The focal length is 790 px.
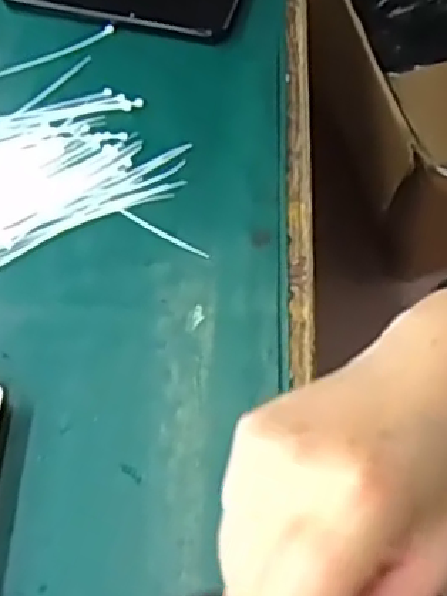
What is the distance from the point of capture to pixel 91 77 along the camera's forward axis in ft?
1.579

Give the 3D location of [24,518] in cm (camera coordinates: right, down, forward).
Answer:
(-9.1, 10.1, 38.1)

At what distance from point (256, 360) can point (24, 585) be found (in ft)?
0.474

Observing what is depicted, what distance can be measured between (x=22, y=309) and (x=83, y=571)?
13.5cm

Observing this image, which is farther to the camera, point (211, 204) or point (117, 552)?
point (211, 204)

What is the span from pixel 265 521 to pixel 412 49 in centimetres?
113.6

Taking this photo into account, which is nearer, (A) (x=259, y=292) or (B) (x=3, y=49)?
(A) (x=259, y=292)

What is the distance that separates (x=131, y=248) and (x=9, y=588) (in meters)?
0.173

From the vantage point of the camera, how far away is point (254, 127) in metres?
0.450

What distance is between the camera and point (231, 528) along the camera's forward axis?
10.35 inches

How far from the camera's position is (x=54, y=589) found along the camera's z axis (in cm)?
36.6

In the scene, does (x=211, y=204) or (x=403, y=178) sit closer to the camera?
(x=211, y=204)

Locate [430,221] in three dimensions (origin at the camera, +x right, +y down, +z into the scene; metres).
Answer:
(0.293, -0.108, 1.097)

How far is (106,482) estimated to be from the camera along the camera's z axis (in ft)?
1.255

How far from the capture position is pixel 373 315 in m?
1.223

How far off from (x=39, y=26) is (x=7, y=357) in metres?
0.225

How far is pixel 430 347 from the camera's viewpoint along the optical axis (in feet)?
0.917

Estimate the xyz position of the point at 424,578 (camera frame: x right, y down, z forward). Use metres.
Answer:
(0.063, 0.087, 0.252)

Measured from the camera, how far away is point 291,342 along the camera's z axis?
0.403 m

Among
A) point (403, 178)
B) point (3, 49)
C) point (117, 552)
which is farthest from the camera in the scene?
point (403, 178)

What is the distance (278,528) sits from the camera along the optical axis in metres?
0.237

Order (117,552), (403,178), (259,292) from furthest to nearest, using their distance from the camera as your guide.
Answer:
(403,178) → (259,292) → (117,552)
